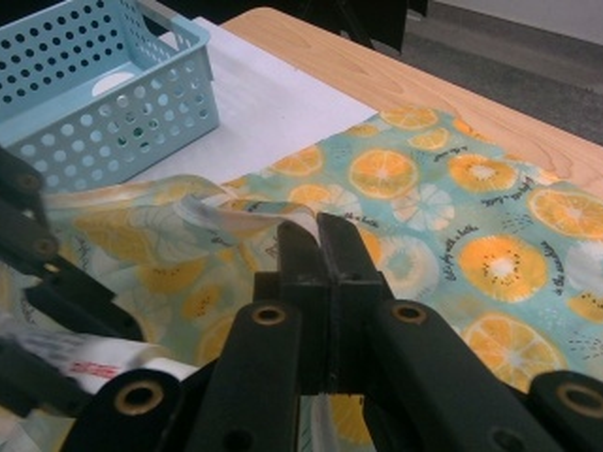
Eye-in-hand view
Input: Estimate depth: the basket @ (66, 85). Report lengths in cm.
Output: 44.1 centimetres.
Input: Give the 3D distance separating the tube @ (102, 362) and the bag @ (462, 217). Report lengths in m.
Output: roughly 0.242 metres
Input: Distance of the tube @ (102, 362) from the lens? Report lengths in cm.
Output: Roughly 10.9 centimetres.
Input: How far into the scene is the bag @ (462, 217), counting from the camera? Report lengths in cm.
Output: The camera is 28.3 centimetres from the bag @ (462, 217).
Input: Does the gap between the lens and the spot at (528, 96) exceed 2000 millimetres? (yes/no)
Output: No.
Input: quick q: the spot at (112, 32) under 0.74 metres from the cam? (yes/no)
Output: Yes.
